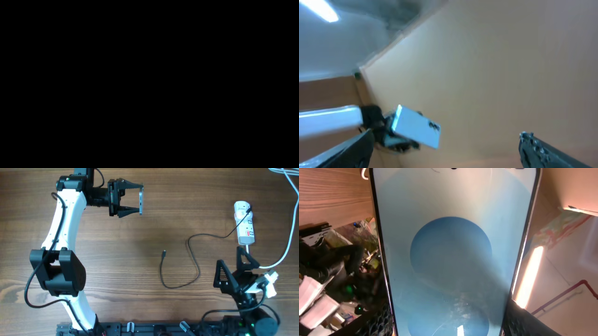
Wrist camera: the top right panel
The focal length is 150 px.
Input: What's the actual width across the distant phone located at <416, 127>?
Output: 6.9 centimetres
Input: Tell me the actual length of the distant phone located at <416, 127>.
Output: 14.0 centimetres
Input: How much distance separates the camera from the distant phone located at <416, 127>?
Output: 39.7 centimetres
